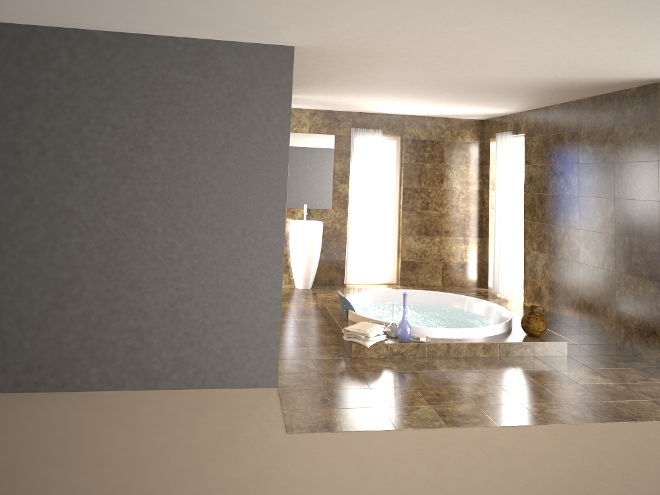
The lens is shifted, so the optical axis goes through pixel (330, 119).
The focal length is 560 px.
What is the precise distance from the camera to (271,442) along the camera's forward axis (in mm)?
3170

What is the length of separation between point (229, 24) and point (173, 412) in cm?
251

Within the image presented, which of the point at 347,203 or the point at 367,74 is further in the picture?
the point at 347,203

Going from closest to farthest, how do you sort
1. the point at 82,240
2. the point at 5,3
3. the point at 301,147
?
the point at 5,3 → the point at 82,240 → the point at 301,147

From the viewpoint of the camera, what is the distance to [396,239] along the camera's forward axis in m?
8.25

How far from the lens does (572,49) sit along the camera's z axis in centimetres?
401

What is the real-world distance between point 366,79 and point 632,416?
11.3ft

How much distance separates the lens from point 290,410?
11.9 feet

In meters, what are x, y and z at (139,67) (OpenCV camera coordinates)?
(-1.38, -0.37, 4.05)

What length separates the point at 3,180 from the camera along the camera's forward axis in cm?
382

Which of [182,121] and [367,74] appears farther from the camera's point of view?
[367,74]

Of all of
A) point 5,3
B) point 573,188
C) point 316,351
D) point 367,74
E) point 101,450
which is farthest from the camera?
point 573,188

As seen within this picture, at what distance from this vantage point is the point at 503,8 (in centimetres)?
313

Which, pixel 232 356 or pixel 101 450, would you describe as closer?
pixel 101 450

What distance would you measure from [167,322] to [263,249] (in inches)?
32.5

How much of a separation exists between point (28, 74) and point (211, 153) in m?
1.38

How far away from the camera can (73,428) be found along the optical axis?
10.6 feet

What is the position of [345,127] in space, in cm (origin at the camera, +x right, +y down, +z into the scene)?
(23, 12, 818)

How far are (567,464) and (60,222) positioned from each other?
11.4 feet

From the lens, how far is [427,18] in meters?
3.39

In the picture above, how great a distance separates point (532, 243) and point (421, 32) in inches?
172

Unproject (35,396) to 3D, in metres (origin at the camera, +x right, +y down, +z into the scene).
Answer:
(-1.94, 1.82, 3.66)

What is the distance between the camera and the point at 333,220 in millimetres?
8011
